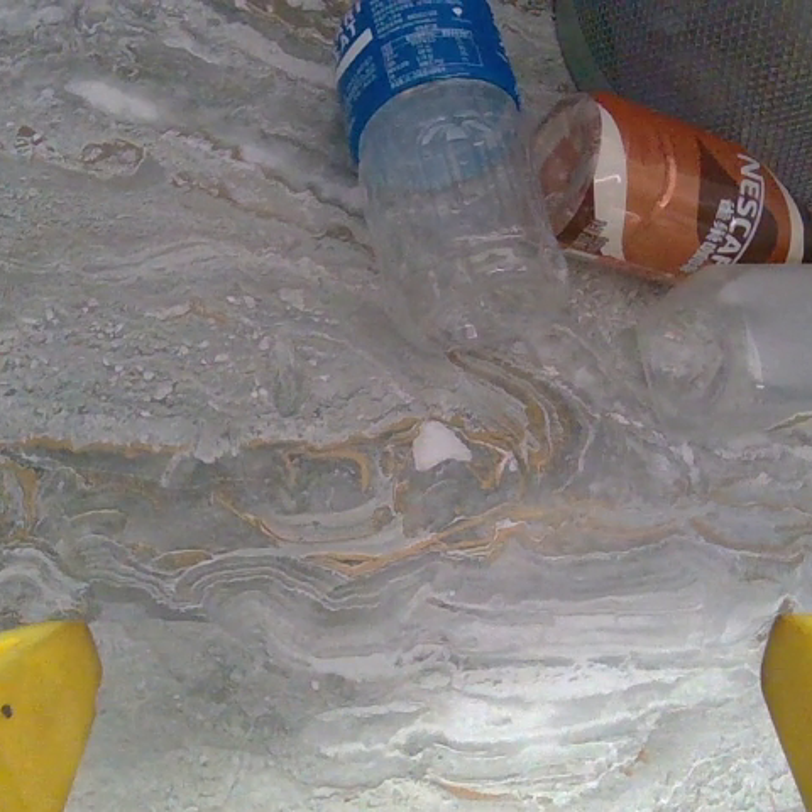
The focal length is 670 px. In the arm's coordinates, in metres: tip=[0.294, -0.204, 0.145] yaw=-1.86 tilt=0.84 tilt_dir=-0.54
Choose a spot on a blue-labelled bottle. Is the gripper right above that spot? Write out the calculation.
Blue-labelled bottle: pixel (435, 153)
Where the gripper would land: (317, 656)
Gap right in the picture ~ 0.023 m
Gap up in the picture ~ 0.151 m
Picture right, in the arm's axes = (cos(yaw), sin(yaw)) = (cos(-1.86), sin(-1.86)) = (-0.285, -0.958)
Picture up, in the arm's axes = (-sin(yaw), cos(yaw)) = (0.958, -0.285)
Move = gap right * picture right + gap up * picture up = 0.023 * (-0.285, -0.958) + 0.151 * (0.958, -0.285) = (0.138, -0.065) m
New position = tip + move = (0.294, -0.204) + (0.138, -0.065) = (0.432, -0.269) m
Distance to move = sqrt(0.138**2 + (-0.065)**2) = 0.153 m
Lined up (within 0.02 m)? 0.153 >= 0.02, so no
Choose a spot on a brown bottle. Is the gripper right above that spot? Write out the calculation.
Brown bottle: pixel (680, 197)
Where the gripper would land: (317, 656)
Gap right in the picture ~ 0.113 m
Gap up in the picture ~ 0.151 m
Picture right, in the arm's axes = (cos(yaw), sin(yaw)) = (cos(-1.86), sin(-1.86)) = (-0.285, -0.958)
Picture up, in the arm's axes = (-sin(yaw), cos(yaw)) = (0.958, -0.285)
Move = gap right * picture right + gap up * picture up = 0.113 * (-0.285, -0.958) + 0.151 * (0.958, -0.285) = (0.112, -0.151) m
New position = tip + move = (0.294, -0.204) + (0.112, -0.151) = (0.406, -0.355) m
Distance to move = sqrt(0.112**2 + (-0.151)**2) = 0.188 m
Lined up (within 0.02 m)? 0.188 >= 0.02, so no
